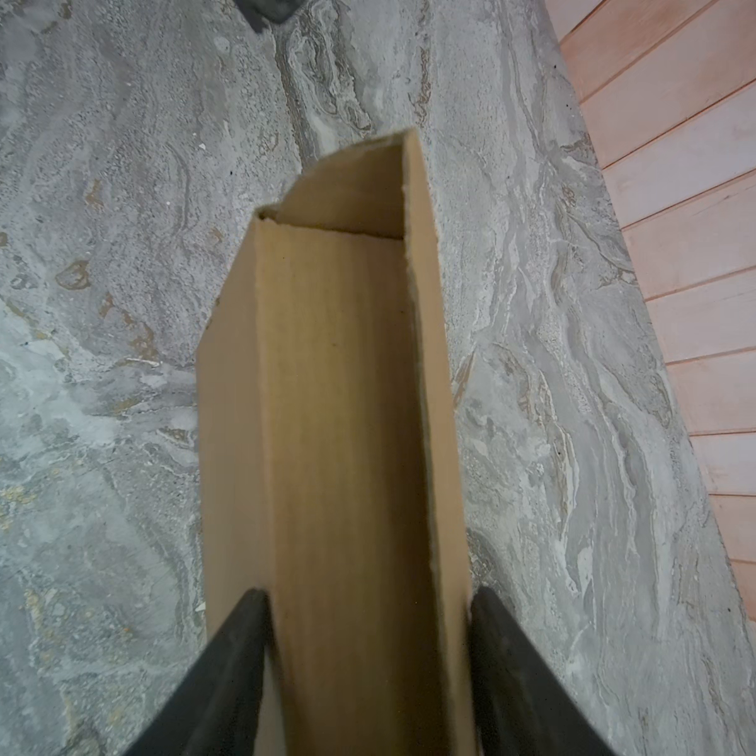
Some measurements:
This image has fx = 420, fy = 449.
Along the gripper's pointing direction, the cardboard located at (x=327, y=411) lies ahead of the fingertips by 2.6 cm.
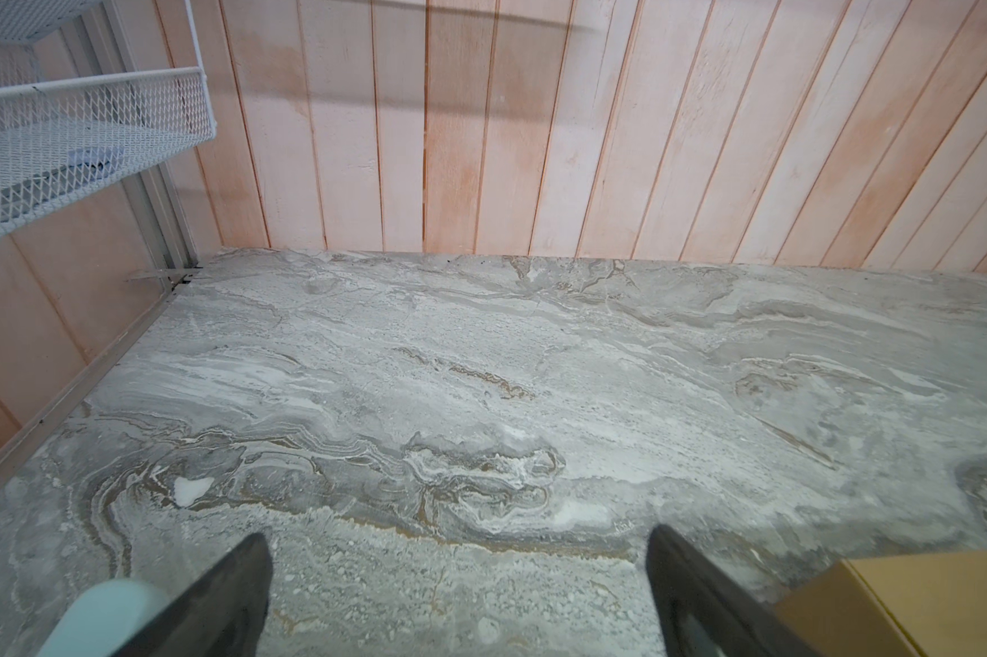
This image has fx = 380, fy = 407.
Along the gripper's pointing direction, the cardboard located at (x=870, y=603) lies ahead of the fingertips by 2.7 cm.
